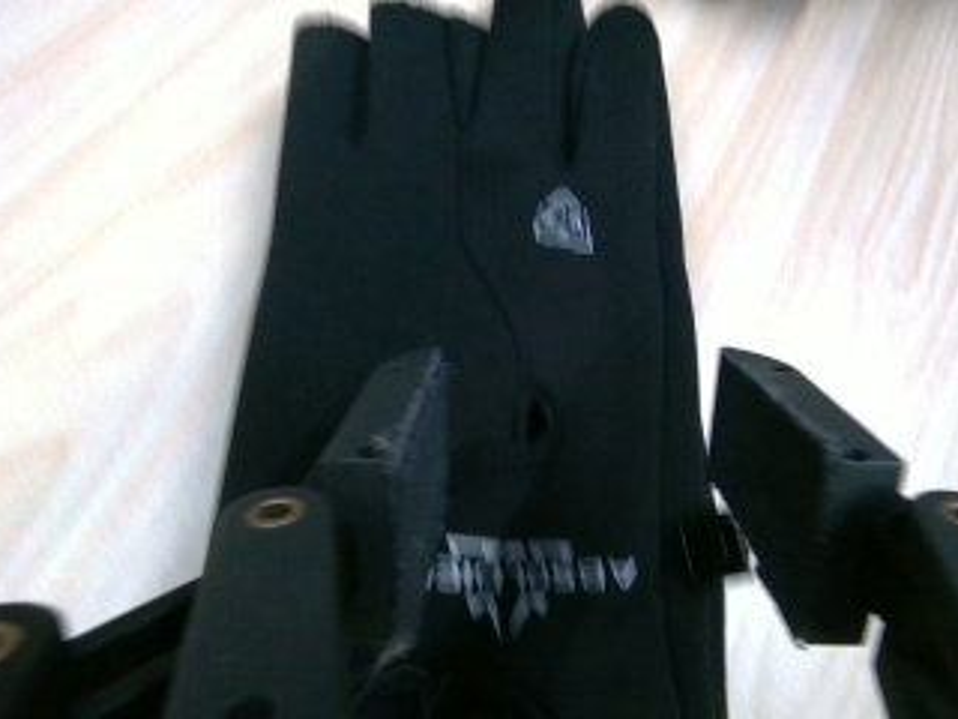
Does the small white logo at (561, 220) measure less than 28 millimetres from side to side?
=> Yes.
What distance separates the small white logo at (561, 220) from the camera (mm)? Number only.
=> 175
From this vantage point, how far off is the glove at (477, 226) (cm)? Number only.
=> 17
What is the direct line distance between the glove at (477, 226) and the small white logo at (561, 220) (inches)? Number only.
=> 1
